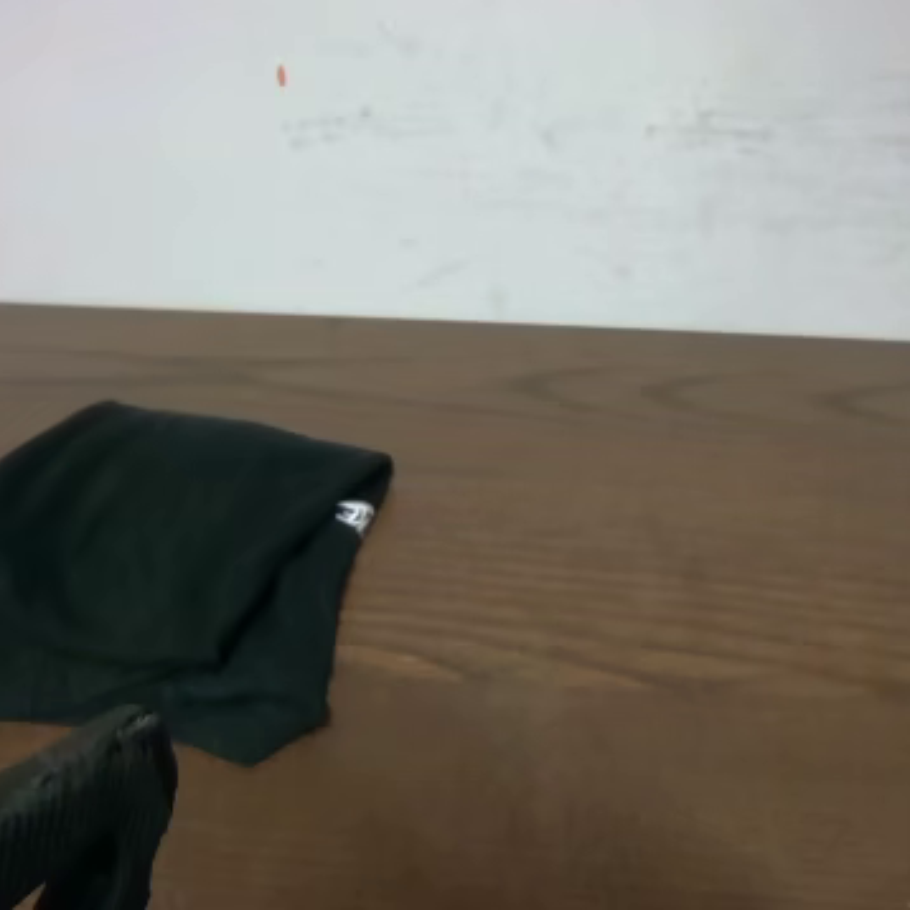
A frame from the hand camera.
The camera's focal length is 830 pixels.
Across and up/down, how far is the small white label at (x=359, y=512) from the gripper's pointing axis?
left 10 centimetres, down 12 centimetres
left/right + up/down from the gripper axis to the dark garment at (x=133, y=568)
left 17 centimetres, down 11 centimetres
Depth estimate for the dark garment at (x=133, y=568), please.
33 centimetres
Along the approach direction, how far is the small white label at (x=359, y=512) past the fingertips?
27 centimetres
